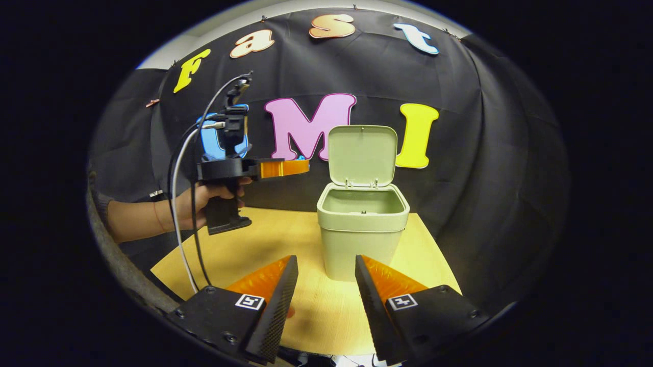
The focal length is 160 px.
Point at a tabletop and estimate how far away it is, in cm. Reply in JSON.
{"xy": [255, 244], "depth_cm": 57.8}
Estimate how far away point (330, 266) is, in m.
0.383
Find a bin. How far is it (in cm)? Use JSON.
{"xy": [362, 224], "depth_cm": 31.6}
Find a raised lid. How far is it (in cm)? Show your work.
Pixel: (362, 153)
Edge pixels: (328, 155), (396, 155)
Apparent size = 396 - 328 = 68 px
Real size ≈ 18.9 cm
Distance = focal length * real size / apparent size = 160 * 18.9 / 68 = 44.5 cm
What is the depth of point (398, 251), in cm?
52.5
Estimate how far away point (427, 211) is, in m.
0.716
